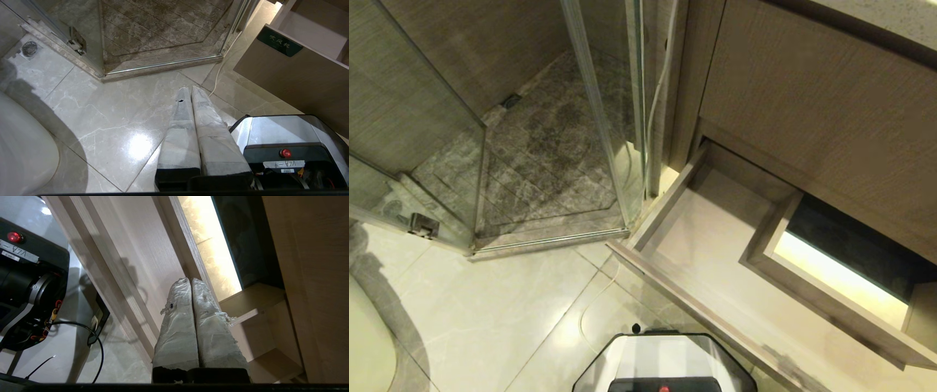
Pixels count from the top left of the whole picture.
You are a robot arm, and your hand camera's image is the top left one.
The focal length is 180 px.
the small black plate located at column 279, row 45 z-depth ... 41.4 cm
